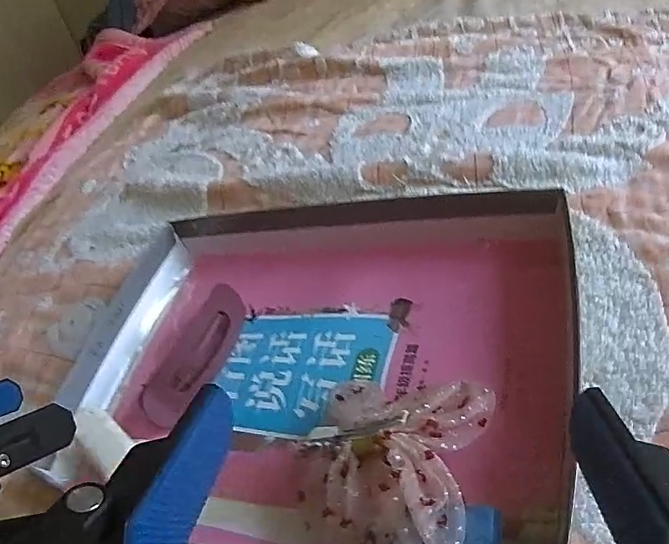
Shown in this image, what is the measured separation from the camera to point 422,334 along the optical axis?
284mm

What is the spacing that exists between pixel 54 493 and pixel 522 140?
44.5 centimetres

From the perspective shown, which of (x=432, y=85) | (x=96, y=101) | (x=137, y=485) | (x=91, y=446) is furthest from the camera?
(x=96, y=101)

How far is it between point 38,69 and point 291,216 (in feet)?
8.885

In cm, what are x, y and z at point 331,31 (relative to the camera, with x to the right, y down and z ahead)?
(-1.2, -38.1, 75.7)

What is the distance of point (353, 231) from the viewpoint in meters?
0.347

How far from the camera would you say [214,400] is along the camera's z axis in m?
0.112

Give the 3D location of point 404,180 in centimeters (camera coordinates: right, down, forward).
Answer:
(5.3, -7.0, 38.9)

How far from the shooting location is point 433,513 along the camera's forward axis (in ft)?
0.577

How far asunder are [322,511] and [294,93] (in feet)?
1.573

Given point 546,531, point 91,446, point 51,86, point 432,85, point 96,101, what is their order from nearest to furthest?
point 546,531 < point 91,446 < point 432,85 < point 96,101 < point 51,86

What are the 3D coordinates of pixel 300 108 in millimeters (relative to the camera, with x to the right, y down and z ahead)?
(-41, -180, 552)

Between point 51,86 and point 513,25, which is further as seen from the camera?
point 51,86

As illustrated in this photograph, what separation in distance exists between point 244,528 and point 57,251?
0.437 metres

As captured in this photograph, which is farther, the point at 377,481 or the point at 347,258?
the point at 347,258

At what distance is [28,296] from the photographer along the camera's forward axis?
1.606 ft

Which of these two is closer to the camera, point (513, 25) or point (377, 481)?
point (377, 481)

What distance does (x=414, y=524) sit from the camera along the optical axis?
17.6 centimetres

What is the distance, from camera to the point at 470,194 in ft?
0.995

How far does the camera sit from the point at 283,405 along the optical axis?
0.283 meters

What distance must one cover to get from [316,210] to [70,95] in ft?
3.569

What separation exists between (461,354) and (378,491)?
0.102 meters

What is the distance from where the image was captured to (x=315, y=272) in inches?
13.85
